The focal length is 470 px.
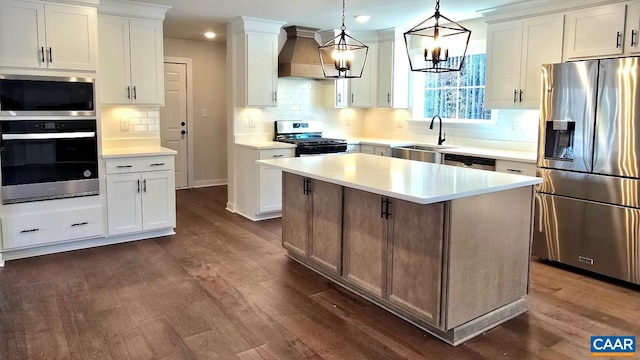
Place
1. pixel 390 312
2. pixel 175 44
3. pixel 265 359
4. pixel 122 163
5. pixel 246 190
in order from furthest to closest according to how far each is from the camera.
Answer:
1. pixel 175 44
2. pixel 246 190
3. pixel 122 163
4. pixel 390 312
5. pixel 265 359

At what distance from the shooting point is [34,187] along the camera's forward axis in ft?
13.6

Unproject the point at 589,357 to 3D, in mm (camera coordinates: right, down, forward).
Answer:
(1465, 965, 2570)

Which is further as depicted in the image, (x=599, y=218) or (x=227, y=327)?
(x=599, y=218)

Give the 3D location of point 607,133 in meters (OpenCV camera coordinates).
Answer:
(2.18, -0.35, 3.59)

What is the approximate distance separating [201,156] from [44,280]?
4263mm

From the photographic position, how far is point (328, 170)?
344cm

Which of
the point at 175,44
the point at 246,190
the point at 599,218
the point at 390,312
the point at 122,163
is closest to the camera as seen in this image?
the point at 390,312

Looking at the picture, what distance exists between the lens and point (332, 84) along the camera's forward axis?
6.50 meters

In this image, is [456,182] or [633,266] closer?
[456,182]

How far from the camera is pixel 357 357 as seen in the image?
101 inches

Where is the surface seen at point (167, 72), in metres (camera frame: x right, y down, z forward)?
(-2.34, -1.65, 7.24)

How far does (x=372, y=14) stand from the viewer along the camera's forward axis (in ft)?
17.4

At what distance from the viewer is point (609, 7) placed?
12.9 feet

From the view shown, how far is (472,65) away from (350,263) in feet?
11.5

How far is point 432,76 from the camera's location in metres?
6.29

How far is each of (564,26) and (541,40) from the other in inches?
9.2

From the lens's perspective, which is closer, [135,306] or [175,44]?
[135,306]

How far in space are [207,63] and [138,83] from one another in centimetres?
281

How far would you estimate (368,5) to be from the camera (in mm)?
4844

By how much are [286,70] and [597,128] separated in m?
3.55

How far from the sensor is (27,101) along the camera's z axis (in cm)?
401

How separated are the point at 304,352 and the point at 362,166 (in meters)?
1.55
